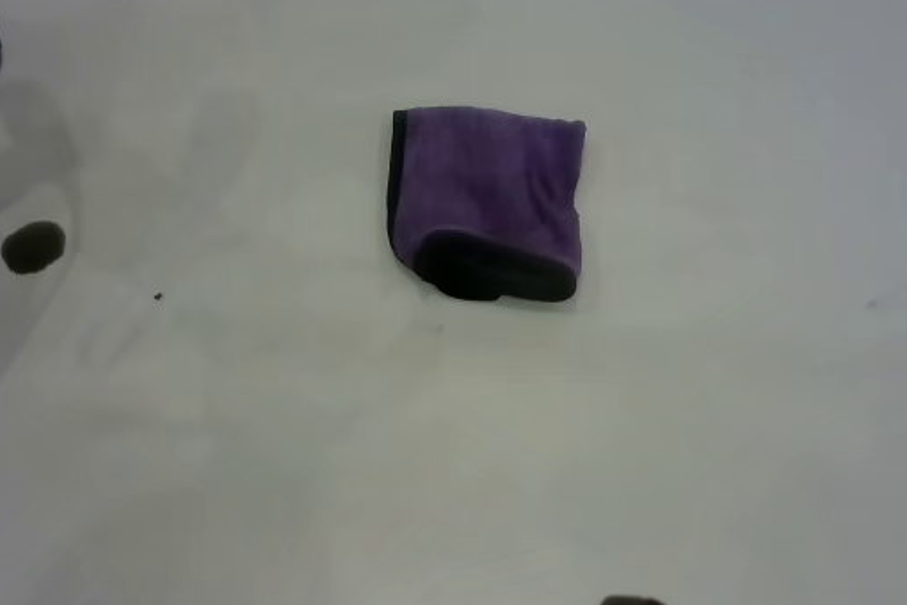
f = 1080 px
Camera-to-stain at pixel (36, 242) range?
59.8 cm

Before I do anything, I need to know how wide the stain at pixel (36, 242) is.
3.4 cm

